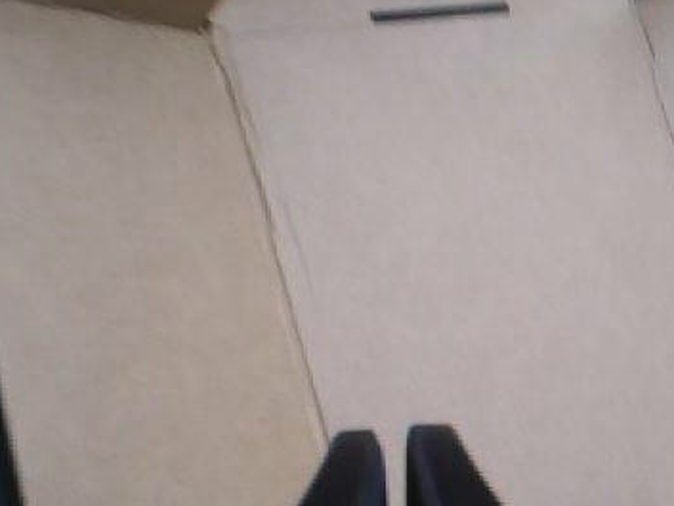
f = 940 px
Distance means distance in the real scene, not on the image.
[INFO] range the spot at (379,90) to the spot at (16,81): 119 millimeters
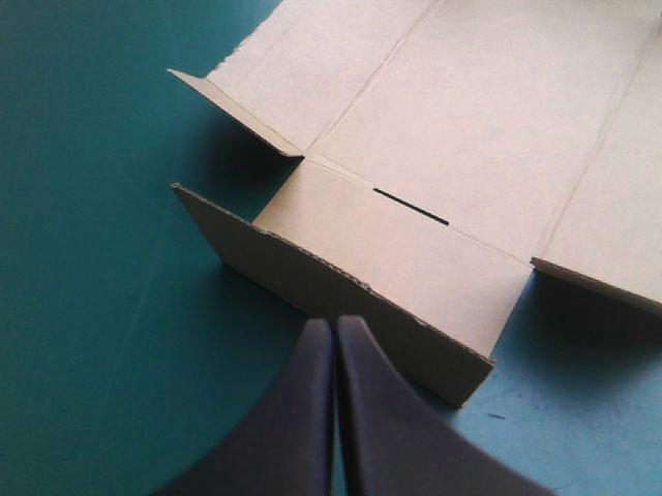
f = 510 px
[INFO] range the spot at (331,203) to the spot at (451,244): 88 millimeters
